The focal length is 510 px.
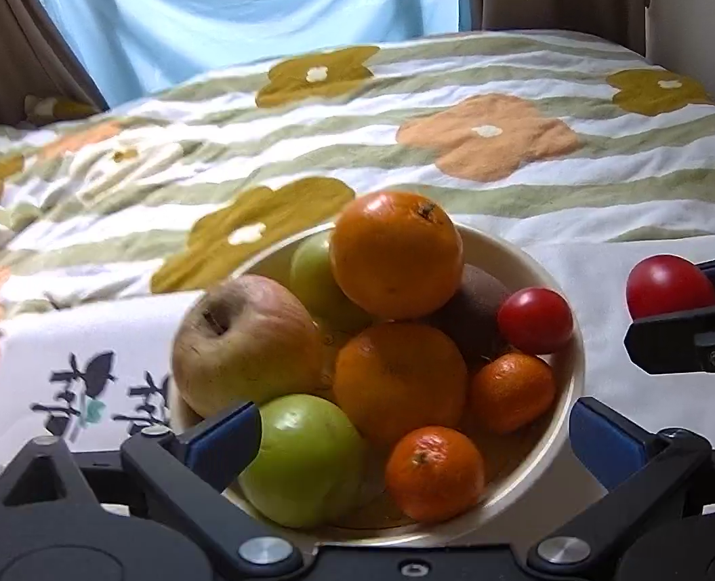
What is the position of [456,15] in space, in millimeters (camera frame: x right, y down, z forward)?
(283, -846, 1365)

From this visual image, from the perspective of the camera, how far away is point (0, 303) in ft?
2.40

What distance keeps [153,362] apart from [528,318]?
0.23 m

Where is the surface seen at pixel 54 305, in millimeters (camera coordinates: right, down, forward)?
(-486, 23, 703)

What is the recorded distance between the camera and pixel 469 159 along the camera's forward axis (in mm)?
729

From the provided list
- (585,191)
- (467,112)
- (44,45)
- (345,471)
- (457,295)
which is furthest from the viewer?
(44,45)

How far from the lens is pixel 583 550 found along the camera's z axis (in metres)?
0.06

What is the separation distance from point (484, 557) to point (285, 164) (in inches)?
31.16

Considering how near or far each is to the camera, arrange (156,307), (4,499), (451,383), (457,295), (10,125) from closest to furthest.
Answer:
(4,499), (451,383), (457,295), (156,307), (10,125)

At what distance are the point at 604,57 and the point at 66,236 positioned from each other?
119.1 cm

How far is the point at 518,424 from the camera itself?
0.664 ft

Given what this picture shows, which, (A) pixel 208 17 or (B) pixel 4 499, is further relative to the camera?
(A) pixel 208 17

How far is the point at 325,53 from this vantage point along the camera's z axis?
43.48 inches

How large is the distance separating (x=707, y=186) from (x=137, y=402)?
73.4 cm

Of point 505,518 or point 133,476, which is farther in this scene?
point 505,518

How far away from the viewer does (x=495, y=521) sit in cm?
19.8

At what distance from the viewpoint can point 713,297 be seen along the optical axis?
0.14m

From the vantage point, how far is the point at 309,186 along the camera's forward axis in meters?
0.74

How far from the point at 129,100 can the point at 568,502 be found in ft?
5.62

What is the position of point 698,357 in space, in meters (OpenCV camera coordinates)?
(0.093, 0.019, 0.115)

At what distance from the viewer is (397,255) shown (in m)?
0.21

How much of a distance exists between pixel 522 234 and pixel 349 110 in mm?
473

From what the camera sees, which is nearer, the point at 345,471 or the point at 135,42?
the point at 345,471
